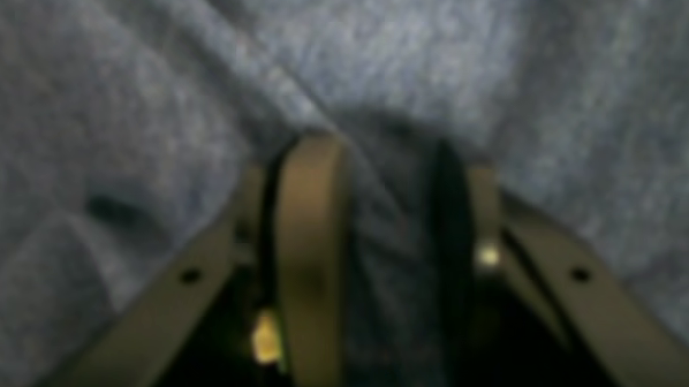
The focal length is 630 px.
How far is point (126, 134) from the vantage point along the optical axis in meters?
0.113

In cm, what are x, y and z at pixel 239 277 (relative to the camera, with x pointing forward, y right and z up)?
(8.4, -1.4, -1.1)

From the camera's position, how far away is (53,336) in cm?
10.8

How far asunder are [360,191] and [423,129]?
0.051ft

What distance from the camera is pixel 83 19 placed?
118mm

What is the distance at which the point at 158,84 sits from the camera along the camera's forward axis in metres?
0.114

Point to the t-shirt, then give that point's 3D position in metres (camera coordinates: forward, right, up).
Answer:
(684,32), at (0.106, 0.059, 0.028)

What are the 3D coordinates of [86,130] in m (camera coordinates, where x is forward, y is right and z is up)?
(0.115, -0.045, 0.011)

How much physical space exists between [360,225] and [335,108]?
2.1 centimetres

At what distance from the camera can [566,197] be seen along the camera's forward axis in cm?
10.4

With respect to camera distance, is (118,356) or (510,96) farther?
(510,96)

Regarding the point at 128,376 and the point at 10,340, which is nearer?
the point at 128,376

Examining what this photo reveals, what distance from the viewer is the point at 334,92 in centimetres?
11.2

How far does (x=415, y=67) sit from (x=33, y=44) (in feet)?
0.227

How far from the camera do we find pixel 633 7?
10.7 cm

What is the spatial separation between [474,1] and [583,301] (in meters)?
0.063

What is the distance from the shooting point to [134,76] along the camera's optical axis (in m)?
0.114
